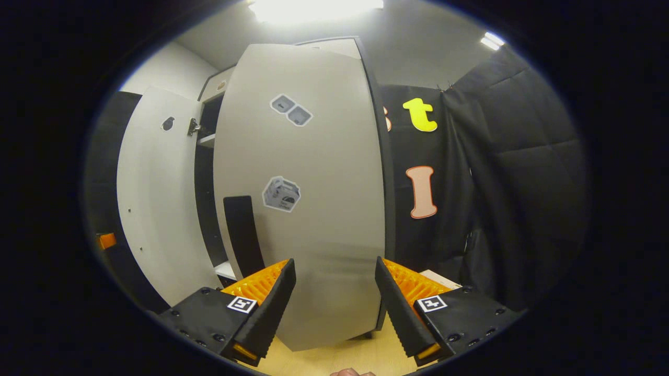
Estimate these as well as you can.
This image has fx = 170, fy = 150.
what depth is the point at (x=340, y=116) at approx. 24.6 centimetres
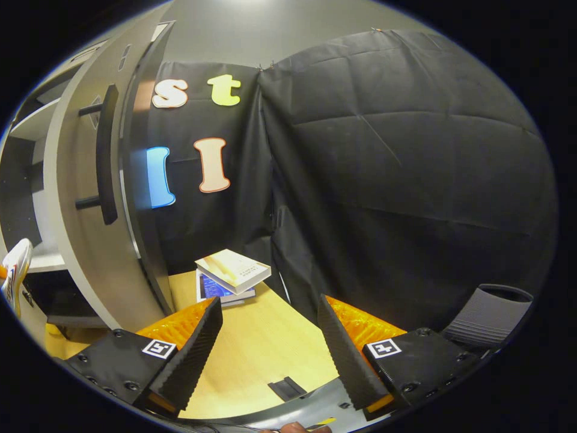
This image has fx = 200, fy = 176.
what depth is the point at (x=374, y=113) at approx. 48.6 centimetres
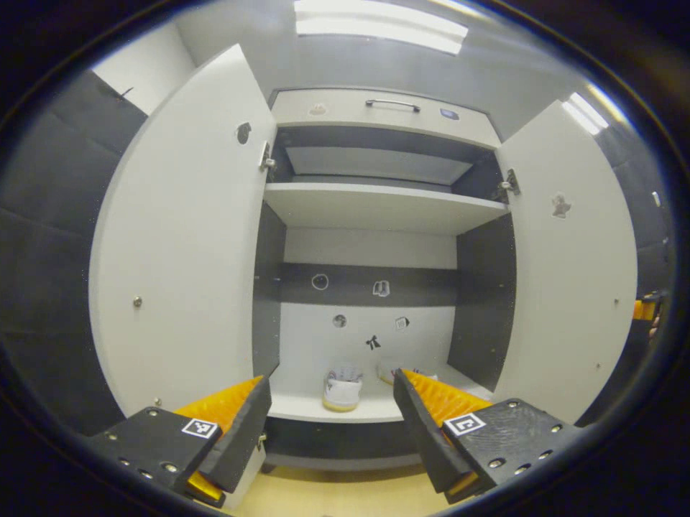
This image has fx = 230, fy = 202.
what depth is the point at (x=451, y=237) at approx. 59.3 centimetres
